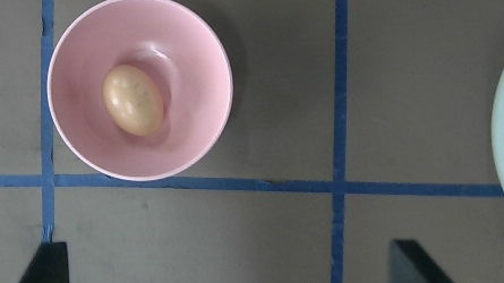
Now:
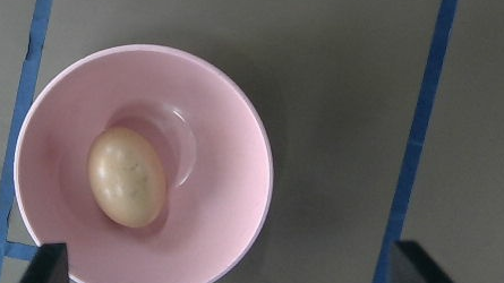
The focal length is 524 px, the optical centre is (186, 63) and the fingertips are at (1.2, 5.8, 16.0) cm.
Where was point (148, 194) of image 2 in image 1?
[150, 105]
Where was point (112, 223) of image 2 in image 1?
[130, 137]
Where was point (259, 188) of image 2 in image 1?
[225, 83]
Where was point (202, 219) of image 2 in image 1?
[193, 123]
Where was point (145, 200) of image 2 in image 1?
[149, 110]
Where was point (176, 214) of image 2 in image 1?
[175, 125]
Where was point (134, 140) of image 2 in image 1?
[132, 71]
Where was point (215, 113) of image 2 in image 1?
[187, 41]
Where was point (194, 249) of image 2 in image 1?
[190, 142]
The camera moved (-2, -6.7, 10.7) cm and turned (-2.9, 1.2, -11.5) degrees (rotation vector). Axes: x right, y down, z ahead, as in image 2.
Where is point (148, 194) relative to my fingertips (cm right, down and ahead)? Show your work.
Match in image 1: (150, 105)
Lens distortion: small
With the camera's turn undone = (150, 105) rotated by (2.9, -1.2, 11.5) degrees = (134, 70)
Shift in y = 70 − 194 = -124 px
Pixels from centre = 70 − 63 = 7 px
Depth = (focal length × move down − pixels from centre × move ahead) / shift = (524 × (-6.7) − 7 × 10.7) / (-124) = (-3510.8 − 74.9) / (-124) = -3585.7 / (-124) = 28.9 cm
Right of the camera = (x − centre x) × depth / focal length = (148 − 186) × 28.9 / 524 = -2.1 cm
Down from the camera = (y − centre y) × depth / focal length = (194 − 63) × 28.9 / 524 = 7.2 cm
From the fingertips = (right, down, depth) − fingertips = (-2.1, 7.2, 28.9) − (1.2, 5.8, 16.0) = (-3.3, 1.4, 12.9) cm
If I closed now, would that point be between the fingertips? no
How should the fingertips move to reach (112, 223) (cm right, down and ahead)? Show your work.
Match in image 1: (130, 137)
Lens distortion: small
With the camera's turn undone = (130, 137) rotated by (2.9, -1.2, 11.5) degrees = (108, 97)
Shift in y = 97 − 223 = -126 px
Pixels from centre = 97 − 63 = 34 px
Depth = (focal length × move down − pixels from centre × move ahead) / shift = (524 × (-6.7) − 34 × 10.7) / (-126) = (-3510.8 − 363.8) / (-126) = -3874.6 / (-126) = 30.8 cm
Right of the camera = (x − centre x) × depth / focal length = (112 − 186) × 30.8 / 524 = -4.3 cm
Down from the camera = (y − centre y) × depth / focal length = (223 − 63) × 30.8 / 524 = 9.4 cm
From the fingertips = (right, down, depth) − fingertips = (-4.3, 9.4, 30.8) − (1.2, 5.8, 16.0) = (-5.5, 3.6, 14.8) cm
If I closed now, would that point be between the fingertips? no
